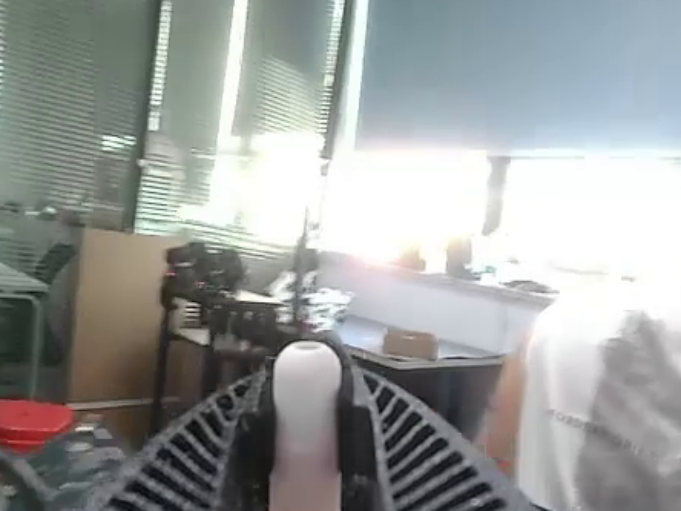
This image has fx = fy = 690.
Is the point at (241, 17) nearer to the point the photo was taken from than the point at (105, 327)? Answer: no
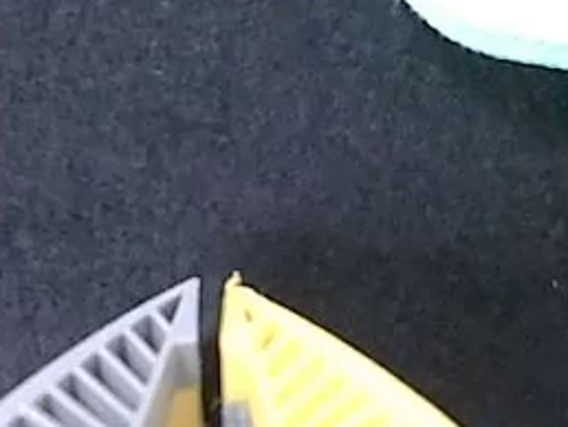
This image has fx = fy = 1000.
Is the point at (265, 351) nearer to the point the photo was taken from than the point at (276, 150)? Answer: yes
